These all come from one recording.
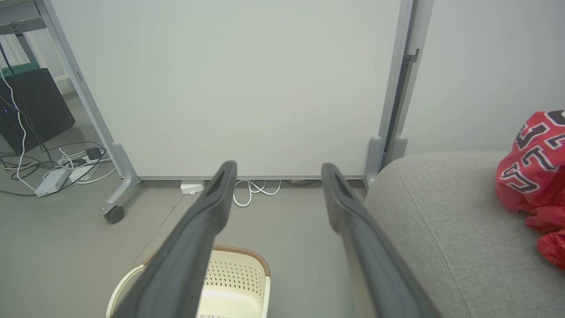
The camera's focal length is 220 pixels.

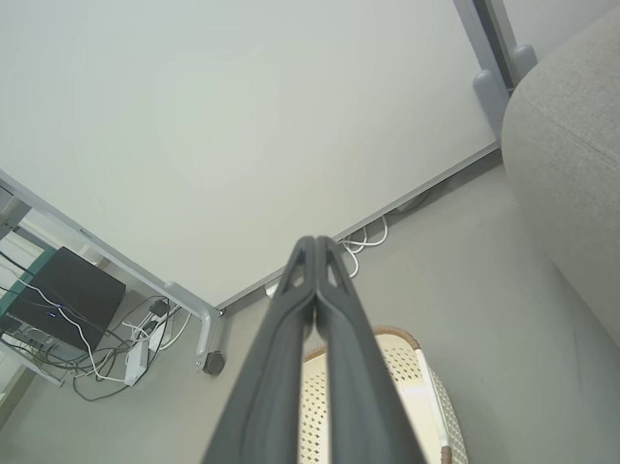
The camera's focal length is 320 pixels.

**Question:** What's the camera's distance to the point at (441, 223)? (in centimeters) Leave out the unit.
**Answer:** 75

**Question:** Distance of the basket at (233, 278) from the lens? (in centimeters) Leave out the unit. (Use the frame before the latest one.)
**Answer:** 53

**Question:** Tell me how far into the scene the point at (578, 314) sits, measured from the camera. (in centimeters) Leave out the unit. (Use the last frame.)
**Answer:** 45

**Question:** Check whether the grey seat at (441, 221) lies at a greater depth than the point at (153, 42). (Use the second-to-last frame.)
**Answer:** No.

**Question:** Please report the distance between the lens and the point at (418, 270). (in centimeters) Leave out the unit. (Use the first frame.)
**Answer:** 26

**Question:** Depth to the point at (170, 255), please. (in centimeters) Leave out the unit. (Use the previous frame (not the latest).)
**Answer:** 6

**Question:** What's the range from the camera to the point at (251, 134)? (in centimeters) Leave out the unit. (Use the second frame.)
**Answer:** 67

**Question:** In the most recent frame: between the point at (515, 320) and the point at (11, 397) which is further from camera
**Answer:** point at (11, 397)

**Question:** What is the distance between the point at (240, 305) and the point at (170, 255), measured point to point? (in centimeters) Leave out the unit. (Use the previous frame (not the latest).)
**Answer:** 56

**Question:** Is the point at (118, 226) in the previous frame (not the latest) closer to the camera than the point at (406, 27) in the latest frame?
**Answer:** No.

